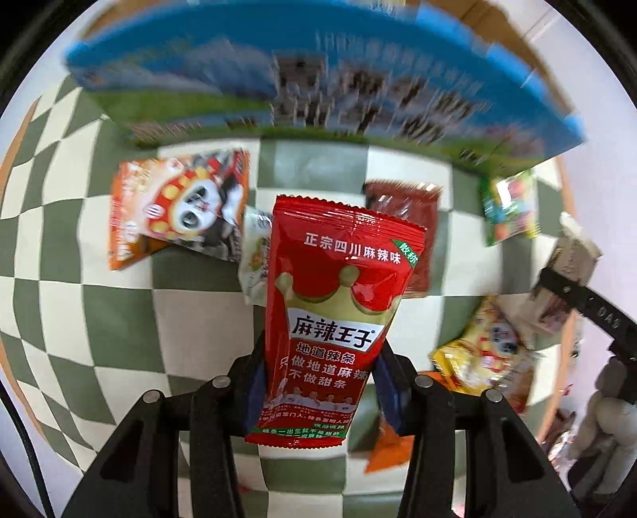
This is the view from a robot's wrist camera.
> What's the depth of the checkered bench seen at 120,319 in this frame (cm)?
15.1 cm.
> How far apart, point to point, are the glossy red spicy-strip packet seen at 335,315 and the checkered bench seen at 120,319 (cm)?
19.0 cm.
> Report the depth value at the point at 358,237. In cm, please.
7.6 cm.
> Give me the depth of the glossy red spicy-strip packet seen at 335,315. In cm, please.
8.2 cm.
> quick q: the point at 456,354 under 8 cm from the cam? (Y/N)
N.
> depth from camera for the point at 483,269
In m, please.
0.198 m.
